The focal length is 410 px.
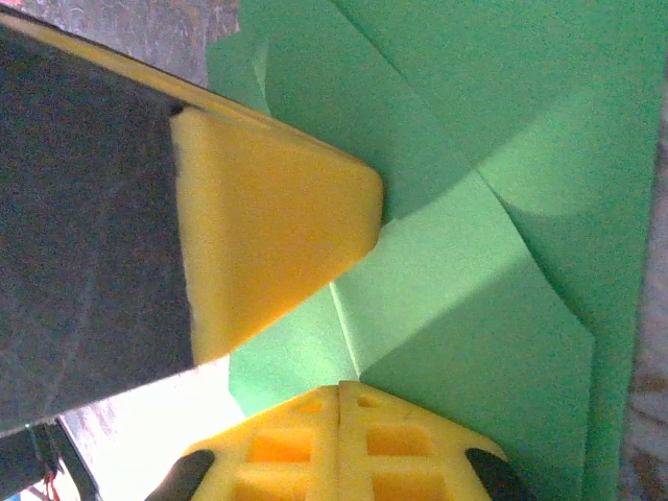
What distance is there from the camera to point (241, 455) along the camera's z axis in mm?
64

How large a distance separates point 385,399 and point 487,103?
0.188 feet

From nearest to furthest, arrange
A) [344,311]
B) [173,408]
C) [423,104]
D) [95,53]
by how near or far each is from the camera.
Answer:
[95,53], [423,104], [344,311], [173,408]

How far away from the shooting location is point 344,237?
6.9 centimetres

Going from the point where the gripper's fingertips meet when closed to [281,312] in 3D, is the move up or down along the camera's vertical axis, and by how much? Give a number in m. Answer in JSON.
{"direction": "up", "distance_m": 0.026}

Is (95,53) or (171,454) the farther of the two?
(171,454)

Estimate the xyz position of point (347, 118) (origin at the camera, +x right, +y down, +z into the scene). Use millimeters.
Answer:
(2, -26, 80)

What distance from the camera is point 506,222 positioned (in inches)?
2.49

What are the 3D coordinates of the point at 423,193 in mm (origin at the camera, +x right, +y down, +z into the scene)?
(16, -10, 72)

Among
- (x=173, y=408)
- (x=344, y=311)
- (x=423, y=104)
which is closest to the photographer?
(x=423, y=104)

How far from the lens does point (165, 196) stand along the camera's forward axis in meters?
0.048

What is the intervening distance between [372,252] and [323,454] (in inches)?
1.49

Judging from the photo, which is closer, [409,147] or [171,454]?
[409,147]

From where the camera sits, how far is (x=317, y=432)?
0.069m

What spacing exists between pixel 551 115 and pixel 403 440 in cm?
5.8

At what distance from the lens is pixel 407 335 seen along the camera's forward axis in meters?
0.080

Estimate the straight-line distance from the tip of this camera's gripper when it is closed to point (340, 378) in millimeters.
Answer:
6

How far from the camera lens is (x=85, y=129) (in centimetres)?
4.5

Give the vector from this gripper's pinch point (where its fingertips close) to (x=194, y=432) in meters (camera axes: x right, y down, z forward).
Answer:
(-0.056, 0.036, 0.065)

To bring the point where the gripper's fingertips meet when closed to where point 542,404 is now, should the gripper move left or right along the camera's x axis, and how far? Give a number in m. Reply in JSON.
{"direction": "right", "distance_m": 0.032}

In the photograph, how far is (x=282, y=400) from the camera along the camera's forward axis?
0.373 ft

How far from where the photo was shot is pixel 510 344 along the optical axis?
6.6cm

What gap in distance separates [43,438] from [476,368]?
0.404m

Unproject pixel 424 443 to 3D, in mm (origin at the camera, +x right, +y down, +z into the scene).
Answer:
(15, 33, 70)

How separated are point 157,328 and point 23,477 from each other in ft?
1.323

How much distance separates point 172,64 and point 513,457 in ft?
0.425
